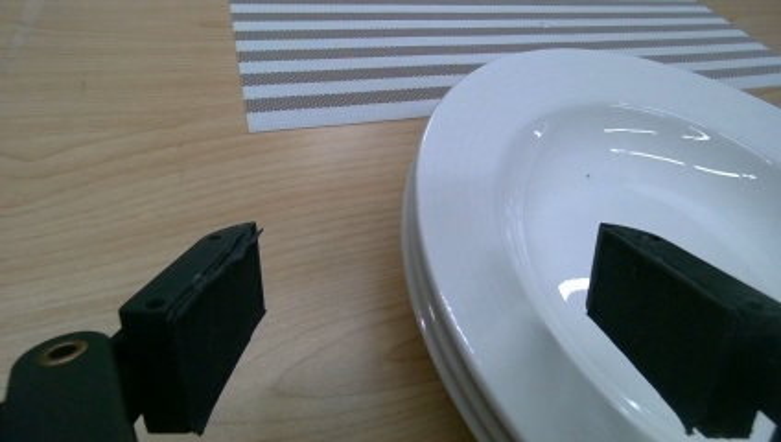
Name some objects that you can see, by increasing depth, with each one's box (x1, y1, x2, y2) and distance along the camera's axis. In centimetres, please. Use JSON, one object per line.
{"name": "white plate", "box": [411, 50, 781, 440], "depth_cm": 15.0}
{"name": "striped placemat", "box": [230, 0, 781, 133], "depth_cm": 23.4}

